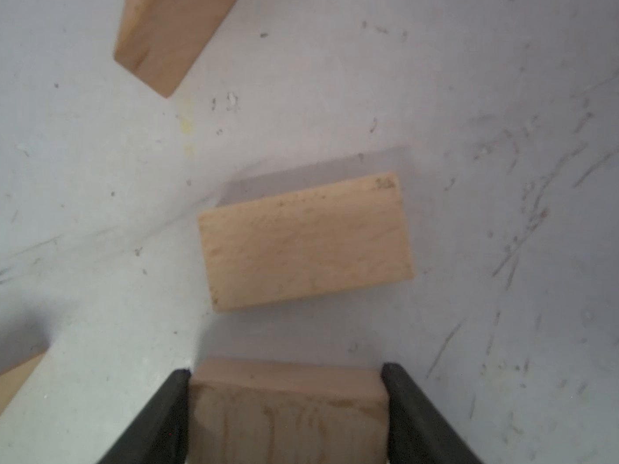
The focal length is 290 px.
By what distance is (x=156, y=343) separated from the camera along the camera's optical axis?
0.10m

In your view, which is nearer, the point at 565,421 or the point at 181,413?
the point at 181,413

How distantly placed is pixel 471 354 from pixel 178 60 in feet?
0.42

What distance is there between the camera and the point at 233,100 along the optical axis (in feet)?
0.32

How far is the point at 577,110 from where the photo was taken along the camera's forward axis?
3.86 inches

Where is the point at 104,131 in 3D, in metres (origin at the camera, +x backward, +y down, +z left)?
(-0.097, -0.033, 0.073)

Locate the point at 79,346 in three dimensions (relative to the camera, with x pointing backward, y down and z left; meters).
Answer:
(-0.101, 0.039, 0.084)

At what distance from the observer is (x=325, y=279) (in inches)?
3.43

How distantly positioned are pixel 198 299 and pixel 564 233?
12.1cm

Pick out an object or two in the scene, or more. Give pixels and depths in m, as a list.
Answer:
- tan rectangular block (305,241): 0.086 m

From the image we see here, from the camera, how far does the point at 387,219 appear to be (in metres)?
0.09

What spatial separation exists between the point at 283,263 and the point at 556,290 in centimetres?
8.7

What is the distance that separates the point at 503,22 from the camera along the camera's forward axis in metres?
0.10

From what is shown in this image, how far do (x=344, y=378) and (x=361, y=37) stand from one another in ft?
0.34

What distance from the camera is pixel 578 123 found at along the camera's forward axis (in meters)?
0.10

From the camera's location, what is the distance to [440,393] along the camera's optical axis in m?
0.10
